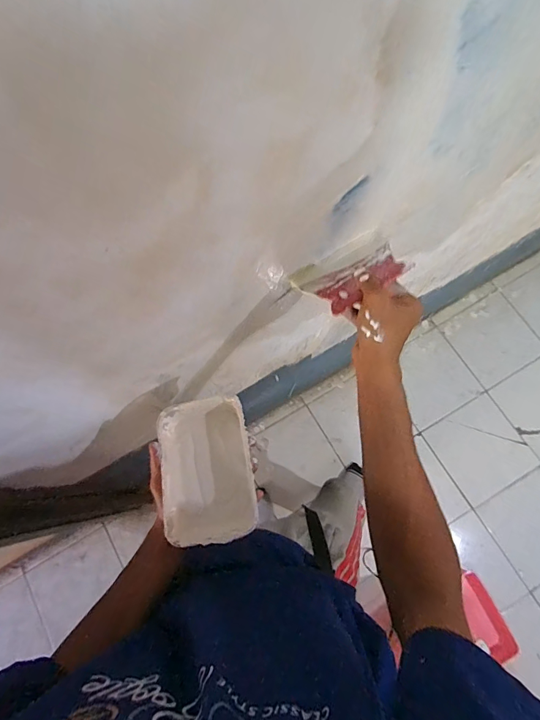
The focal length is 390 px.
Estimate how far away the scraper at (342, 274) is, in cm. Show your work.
Opposite edges: (303, 293), (387, 241)
True size ≈ 12.0 cm
Apparent size = √((387 − 303)² + (293 − 241)²) = 99 px
Distance from the camera = focal length × true size / apparent size = 390 × 12.0 / 99 = 47.3 cm
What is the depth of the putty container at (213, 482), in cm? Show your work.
Opposite edges: (198, 400), (215, 544)
True size ≈ 18.7 cm
Apparent size = √((215 − 198)² + (544 − 400)²) = 145 px
Distance from the camera = focal length × true size / apparent size = 390 × 18.7 / 145 = 50.3 cm
